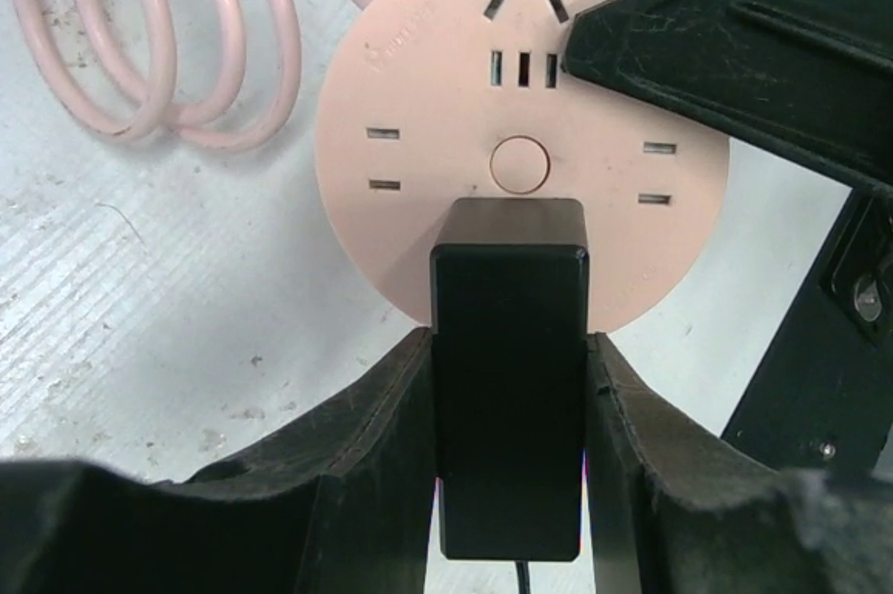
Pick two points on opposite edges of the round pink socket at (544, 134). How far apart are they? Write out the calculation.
Physical size: about 10.0 cm
Opposite edges: (317, 123), (726, 144)
Apparent size = sqrt((726 - 317)^2 + (144 - 123)^2) = 410 px
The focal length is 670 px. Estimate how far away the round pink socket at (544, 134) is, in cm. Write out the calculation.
Depth = focal length * physical size / apparent size = 670 * 10.0 / 410 = 16.3 cm
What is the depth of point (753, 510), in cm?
4.0
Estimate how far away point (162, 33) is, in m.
0.210
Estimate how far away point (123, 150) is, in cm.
23.9
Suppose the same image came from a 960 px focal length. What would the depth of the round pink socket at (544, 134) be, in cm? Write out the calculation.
Depth = focal length * physical size / apparent size = 960 * 10.0 / 410 = 23.4 cm
